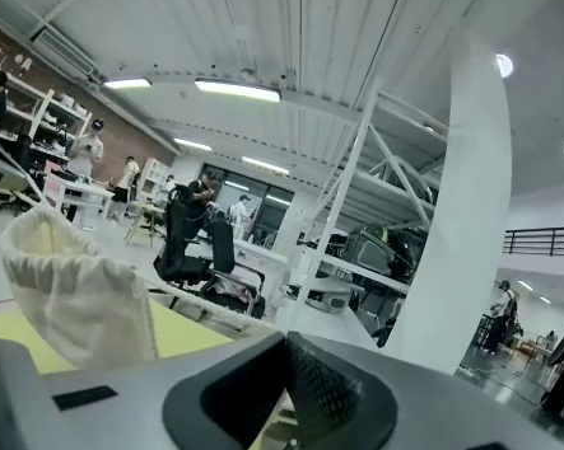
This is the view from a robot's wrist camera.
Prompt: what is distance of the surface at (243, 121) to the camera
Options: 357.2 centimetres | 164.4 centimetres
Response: 357.2 centimetres

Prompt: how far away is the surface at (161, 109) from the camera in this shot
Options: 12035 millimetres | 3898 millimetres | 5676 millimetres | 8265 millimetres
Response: 3898 millimetres

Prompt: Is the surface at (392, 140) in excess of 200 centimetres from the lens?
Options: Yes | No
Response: No

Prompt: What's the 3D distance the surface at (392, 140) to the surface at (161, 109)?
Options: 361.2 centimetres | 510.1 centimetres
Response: 510.1 centimetres

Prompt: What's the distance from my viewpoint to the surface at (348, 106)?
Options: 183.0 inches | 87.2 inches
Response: 87.2 inches

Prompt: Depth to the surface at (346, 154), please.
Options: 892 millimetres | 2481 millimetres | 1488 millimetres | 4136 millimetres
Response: 1488 millimetres

